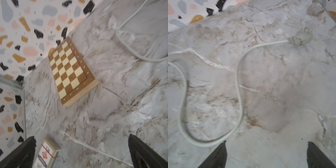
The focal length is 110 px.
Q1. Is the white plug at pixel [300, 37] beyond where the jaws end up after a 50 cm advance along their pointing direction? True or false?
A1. False.

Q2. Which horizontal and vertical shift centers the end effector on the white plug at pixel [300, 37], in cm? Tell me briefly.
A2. Slide 7.4 cm right and 7.2 cm up.

